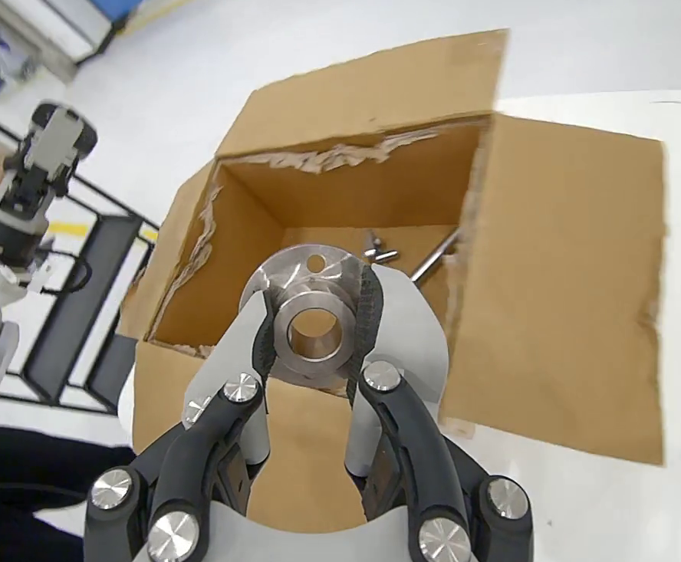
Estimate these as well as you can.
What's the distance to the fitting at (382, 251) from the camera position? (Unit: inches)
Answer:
18.2 inches or so.
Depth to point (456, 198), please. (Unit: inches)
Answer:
Point (456, 198) sits about 15.2 inches away.
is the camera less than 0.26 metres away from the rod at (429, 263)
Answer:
no
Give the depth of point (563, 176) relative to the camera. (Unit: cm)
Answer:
Point (563, 176) sits about 26.0 centimetres away.
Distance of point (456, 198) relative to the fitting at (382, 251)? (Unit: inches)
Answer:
~4.5 inches
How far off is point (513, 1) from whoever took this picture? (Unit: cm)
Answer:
Approximately 138.2 centimetres.
